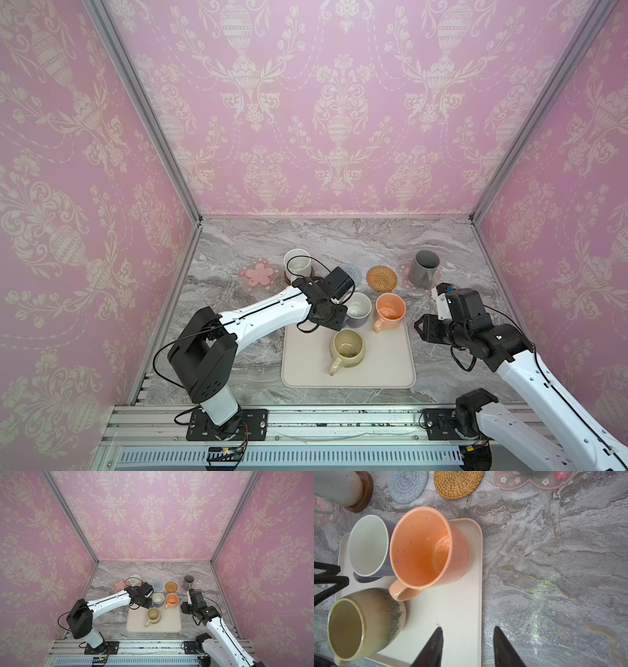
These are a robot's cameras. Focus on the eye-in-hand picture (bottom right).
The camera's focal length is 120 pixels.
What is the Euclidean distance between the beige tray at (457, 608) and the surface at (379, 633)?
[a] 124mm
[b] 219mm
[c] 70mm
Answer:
a
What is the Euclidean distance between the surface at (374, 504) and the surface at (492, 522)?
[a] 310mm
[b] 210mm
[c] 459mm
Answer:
a
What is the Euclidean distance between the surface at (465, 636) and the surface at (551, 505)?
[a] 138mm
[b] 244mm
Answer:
b
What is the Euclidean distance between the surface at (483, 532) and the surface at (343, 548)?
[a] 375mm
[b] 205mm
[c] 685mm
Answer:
a
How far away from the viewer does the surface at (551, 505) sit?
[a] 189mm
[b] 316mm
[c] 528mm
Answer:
a
